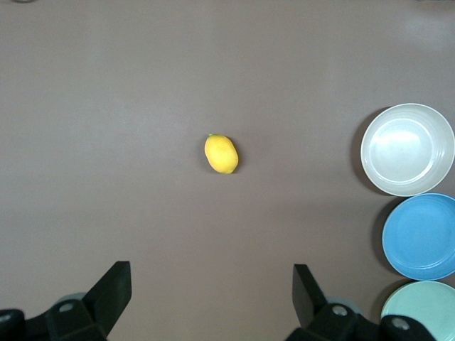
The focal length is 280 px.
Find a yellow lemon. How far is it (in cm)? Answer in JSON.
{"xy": [221, 154], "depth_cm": 55.6}
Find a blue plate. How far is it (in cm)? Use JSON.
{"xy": [421, 236], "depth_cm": 61.6}
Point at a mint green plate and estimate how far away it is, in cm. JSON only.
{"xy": [421, 310], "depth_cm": 62.5}
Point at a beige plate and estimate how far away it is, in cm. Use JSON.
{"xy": [407, 149], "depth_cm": 59.6}
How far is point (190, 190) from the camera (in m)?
0.627
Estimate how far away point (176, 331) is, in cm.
65.9
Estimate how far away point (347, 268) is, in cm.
63.4
